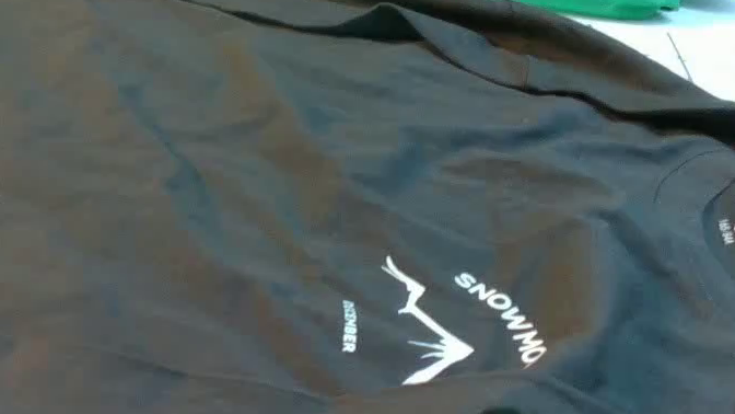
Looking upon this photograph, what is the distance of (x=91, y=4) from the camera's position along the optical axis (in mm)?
528

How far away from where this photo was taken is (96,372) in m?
0.31

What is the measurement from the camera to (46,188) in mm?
381

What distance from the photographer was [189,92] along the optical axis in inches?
18.60

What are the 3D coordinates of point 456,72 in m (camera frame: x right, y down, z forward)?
(0.047, -0.071, 0.533)

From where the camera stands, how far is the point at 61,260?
35.0 cm

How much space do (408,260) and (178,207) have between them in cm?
9.3

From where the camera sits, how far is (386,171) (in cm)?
44.0

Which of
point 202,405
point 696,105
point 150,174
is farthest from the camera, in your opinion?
point 696,105

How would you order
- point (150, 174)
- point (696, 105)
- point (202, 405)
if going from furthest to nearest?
point (696, 105)
point (150, 174)
point (202, 405)

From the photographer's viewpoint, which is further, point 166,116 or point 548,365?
point 166,116

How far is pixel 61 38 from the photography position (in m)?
0.49

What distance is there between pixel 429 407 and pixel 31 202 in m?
0.17

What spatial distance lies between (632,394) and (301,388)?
117mm

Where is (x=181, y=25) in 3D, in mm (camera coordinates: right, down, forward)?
(-100, -98, 530)

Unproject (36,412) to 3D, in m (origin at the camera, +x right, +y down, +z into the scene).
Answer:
(-0.099, 0.062, 0.290)

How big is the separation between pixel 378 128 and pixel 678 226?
139 mm

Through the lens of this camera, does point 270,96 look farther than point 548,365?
Yes

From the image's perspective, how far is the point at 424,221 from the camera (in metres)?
0.42

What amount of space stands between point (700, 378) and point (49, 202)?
0.25 meters

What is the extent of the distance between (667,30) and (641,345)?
0.31m

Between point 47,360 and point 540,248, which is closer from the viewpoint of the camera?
point 47,360

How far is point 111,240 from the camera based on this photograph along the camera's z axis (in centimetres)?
36.3
